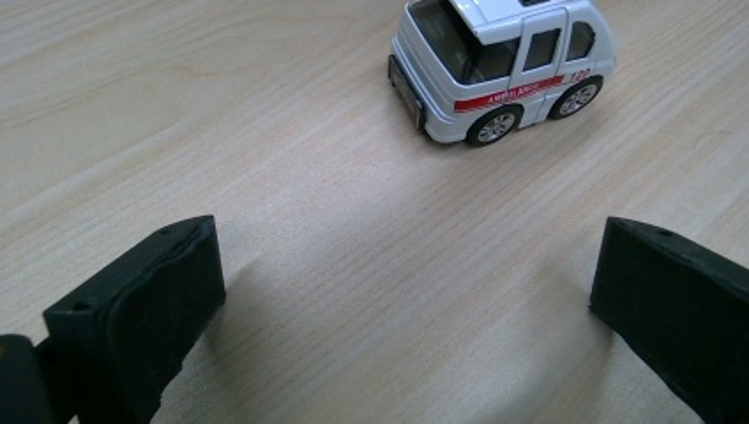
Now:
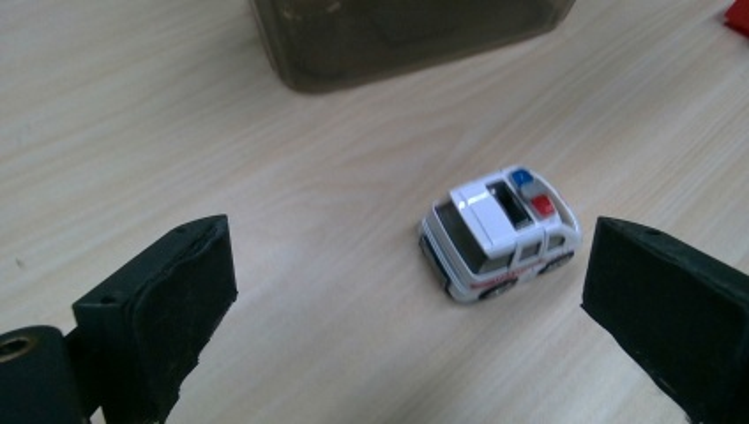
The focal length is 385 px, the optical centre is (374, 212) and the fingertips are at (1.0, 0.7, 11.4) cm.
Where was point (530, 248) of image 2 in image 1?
[543, 40]
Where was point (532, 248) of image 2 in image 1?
[546, 42]
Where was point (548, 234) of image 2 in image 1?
[572, 16]
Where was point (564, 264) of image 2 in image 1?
[586, 103]
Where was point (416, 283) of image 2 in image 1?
[383, 126]
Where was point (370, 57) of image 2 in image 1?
out of view
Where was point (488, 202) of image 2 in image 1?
out of view
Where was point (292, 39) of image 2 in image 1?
out of view
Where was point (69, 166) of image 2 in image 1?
out of view
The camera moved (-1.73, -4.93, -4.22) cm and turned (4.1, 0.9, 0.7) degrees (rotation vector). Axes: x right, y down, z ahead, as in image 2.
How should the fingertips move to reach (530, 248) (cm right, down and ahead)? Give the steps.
Match in image 1: (543, 40)
Lens distortion: small
Corrected for the turn = (543, 40) rotated by (-4.1, -0.9, -0.7) degrees = (529, 71)
Parallax in y = 71 - 248 = -177 px
Pixels from centre = 71 - 212 = -141 px
Depth = (focal length · move down - pixels from centre · move ahead) / parallax = (385 · (-4.93) - (-141) · (-4.22)) / (-177) = (-1898.05 - 595.02) / (-177) = -2493.07 / (-177) = 14.1 cm
Right of the camera = (x - centre x) · depth / focal length = (530 - 374) · 14.1 / 385 = 5.7 cm
Down from the camera = (y - centre y) · depth / focal length = (248 - 212) · 14.1 / 385 = 1.3 cm
From the fingertips = (right, down, depth) - fingertips = (5.7, 1.3, 14.1) - (1.0, 0.7, 11.4) = (4.7, 0.6, 2.7) cm
Between the fingers? no
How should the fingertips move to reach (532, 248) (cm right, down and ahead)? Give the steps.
Match in image 1: (546, 42)
Lens distortion: small
Corrected for the turn = (546, 42) rotated by (-4.1, -0.9, -0.7) degrees = (532, 73)
Parallax in y = 73 - 248 = -175 px
Pixels from centre = 73 - 212 = -139 px
Depth = (focal length · move down - pixels from centre · move ahead) / parallax = (385 · (-4.93) - (-139) · (-4.22)) / (-175) = (-1898.05 - 586.58) / (-175) = -2484.63 / (-175) = 14.2 cm
Right of the camera = (x - centre x) · depth / focal length = (532 - 374) · 14.2 / 385 = 5.8 cm
Down from the camera = (y - centre y) · depth / focal length = (248 - 212) · 14.2 / 385 = 1.3 cm
From the fingertips = (right, down, depth) - fingertips = (5.8, 1.3, 14.2) - (1.0, 0.7, 11.4) = (4.8, 0.6, 2.8) cm
Between the fingers? no
